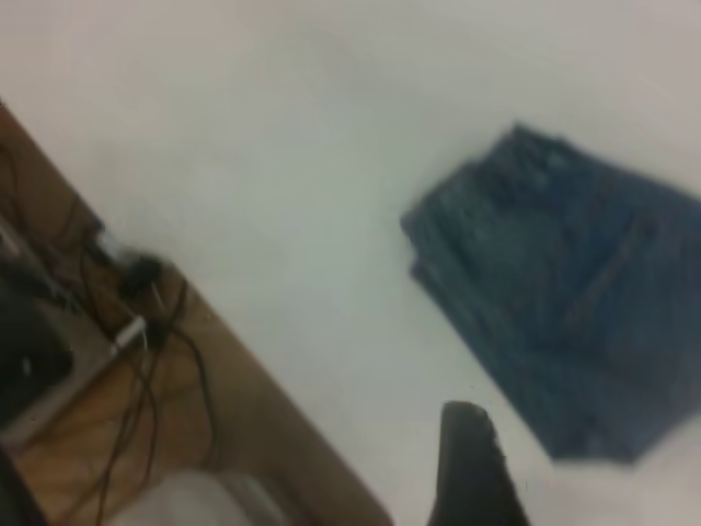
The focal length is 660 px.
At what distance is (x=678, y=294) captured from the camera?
52.9 cm

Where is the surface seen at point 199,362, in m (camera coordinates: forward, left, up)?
(1.696, 0.367, -0.236)

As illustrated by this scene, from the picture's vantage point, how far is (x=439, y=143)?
631 mm

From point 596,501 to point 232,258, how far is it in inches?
14.68

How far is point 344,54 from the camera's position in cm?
67.9

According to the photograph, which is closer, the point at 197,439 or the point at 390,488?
the point at 390,488

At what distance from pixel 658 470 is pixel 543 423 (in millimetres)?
91

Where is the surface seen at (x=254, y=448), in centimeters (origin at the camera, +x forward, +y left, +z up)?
(160.6, 21.6, -43.1)

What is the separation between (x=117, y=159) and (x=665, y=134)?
52.2 centimetres

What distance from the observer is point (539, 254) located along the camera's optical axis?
1.825 feet

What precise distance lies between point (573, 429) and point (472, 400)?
8.0cm

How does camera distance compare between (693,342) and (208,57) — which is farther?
(208,57)

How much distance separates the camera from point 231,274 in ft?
2.057

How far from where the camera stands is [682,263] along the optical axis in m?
0.534

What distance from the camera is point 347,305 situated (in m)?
0.599

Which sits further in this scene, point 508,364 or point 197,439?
point 197,439

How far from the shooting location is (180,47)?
2.354 feet
